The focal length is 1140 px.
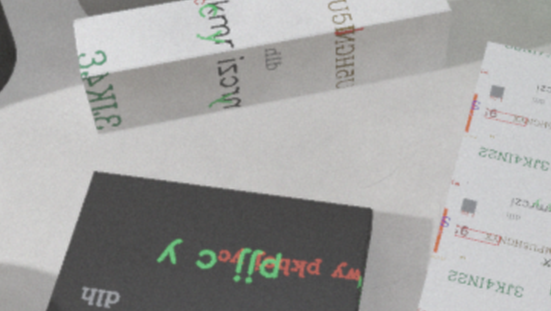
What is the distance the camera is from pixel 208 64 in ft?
1.78

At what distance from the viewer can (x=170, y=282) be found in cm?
50.0

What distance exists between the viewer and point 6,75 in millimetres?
589

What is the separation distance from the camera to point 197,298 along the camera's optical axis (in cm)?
49.5

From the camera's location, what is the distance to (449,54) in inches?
23.25

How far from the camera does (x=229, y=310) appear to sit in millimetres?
491

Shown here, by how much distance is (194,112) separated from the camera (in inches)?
22.49

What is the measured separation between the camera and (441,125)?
56.4 cm

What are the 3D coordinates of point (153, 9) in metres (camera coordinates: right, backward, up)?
(-0.059, -0.555, 0.071)

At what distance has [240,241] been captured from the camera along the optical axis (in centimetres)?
51.0
